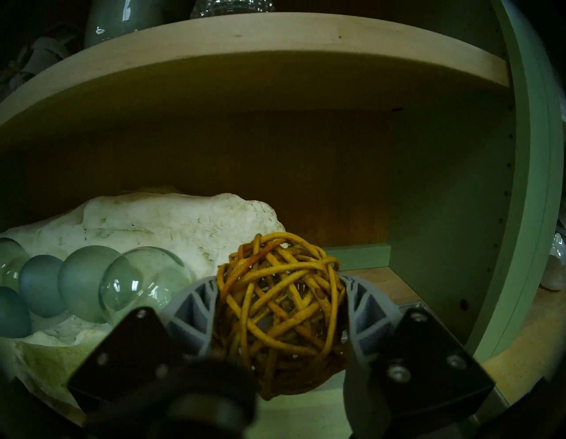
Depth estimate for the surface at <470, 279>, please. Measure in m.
It's roughly 0.252 m from the lens.

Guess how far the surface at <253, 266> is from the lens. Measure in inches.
4.0 in from the camera.

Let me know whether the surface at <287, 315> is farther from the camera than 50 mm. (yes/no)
yes

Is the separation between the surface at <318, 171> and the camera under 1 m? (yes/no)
yes

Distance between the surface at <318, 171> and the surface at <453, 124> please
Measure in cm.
Approximately 24.0 cm.

